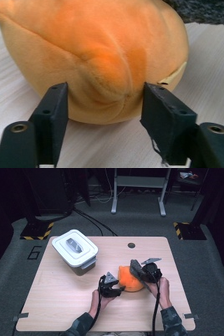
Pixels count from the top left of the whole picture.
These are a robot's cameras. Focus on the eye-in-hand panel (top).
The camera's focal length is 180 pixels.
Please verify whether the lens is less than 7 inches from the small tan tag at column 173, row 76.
Yes.
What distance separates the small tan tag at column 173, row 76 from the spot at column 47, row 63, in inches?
2.8 inches.
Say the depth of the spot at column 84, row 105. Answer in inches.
3.9 inches.
